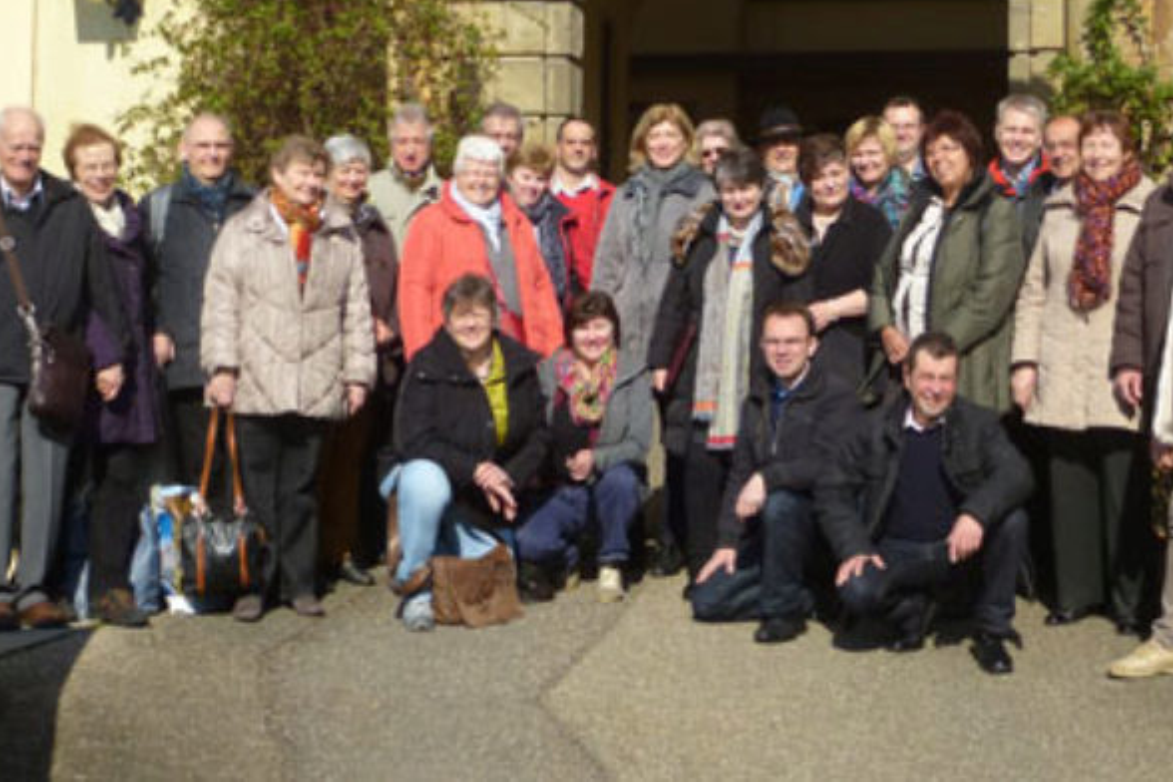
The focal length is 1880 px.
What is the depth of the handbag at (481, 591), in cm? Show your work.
Opposite edges: (430, 587), (518, 587)
Actual span ≈ 29.6 cm
Span in the image = 518 - 430 = 88 px
Depth = focal length × actual span / span in the image = 1880 × 29.6 / 88 = 632.4 cm
